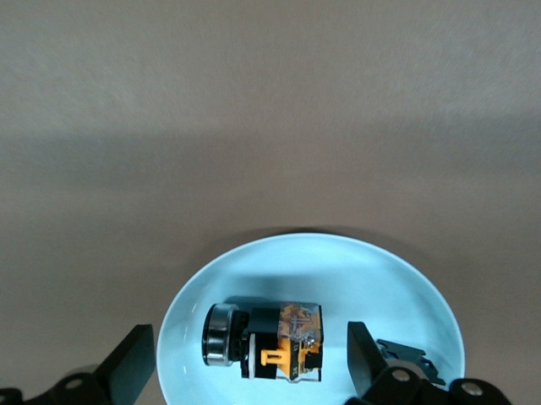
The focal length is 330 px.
What's the z-distance of the orange switch seen at [275, 341] from the camera in centimeters? -> 17.3cm
Say which is more distant from the camera: pixel [267, 32] or pixel [139, 256]. -> pixel [139, 256]
From this vantage point, how far off is pixel [443, 160] in centimeters? -> 17.7cm
How far is pixel [290, 344] from me, looking through this camera in centimeters? -> 17.2cm
Estimate the distance from the camera to pixel [374, 299]. [centimeters] -> 19.8cm
how far away is the orange switch seen at [275, 341] from pixel [284, 212]
[centimeters] -> 7.1cm
How far is pixel [485, 61] away from pixel [374, 299] in centimeters? -> 14.2cm
How far off is pixel [443, 160] from pixel [267, 32] in centimeters? -> 11.6cm
